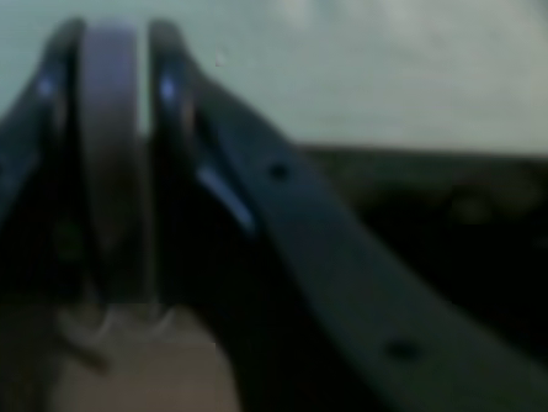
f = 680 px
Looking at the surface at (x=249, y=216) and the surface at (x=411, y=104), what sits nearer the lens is the surface at (x=249, y=216).
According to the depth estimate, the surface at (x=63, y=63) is 10cm from the camera.
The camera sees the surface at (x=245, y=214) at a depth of 8cm.
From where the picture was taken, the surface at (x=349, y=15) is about 23cm away.
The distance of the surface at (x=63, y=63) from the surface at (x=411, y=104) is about 16cm.
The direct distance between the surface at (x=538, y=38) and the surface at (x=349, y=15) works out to 7cm.
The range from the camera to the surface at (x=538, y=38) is 25cm.
